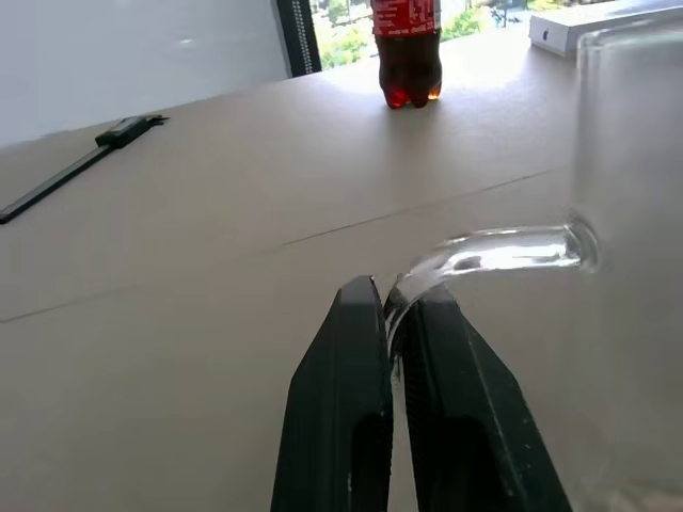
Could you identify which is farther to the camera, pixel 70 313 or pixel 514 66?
pixel 514 66

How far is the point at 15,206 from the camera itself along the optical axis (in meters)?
0.389

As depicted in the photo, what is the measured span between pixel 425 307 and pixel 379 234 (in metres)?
0.173

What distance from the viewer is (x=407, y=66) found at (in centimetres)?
39.1

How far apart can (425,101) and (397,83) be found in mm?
36

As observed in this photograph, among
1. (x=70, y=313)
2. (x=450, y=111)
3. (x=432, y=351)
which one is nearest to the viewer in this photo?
(x=432, y=351)

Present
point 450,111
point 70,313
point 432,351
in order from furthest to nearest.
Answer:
point 450,111 > point 70,313 > point 432,351

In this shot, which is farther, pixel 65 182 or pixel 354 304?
pixel 65 182

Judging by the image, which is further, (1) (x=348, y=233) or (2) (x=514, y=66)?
(2) (x=514, y=66)

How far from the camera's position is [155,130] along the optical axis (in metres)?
0.522

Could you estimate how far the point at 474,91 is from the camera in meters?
0.432

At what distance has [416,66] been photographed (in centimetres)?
39.1

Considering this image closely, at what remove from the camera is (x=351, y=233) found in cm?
25.5

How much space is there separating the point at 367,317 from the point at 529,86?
43.0 cm

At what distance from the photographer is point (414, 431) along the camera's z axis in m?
0.070

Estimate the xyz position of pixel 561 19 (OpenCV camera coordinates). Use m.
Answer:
(0.255, -0.275, 0.483)

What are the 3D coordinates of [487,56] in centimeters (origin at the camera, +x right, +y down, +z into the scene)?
(18.4, -25.6, 53.3)

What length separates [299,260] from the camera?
24.2 centimetres

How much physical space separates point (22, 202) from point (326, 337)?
44.4 cm

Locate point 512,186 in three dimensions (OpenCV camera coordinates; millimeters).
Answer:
(110, -46, 272)

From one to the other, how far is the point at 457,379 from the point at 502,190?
22.9cm

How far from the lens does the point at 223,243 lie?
27.1 centimetres

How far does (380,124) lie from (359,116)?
1.41 inches
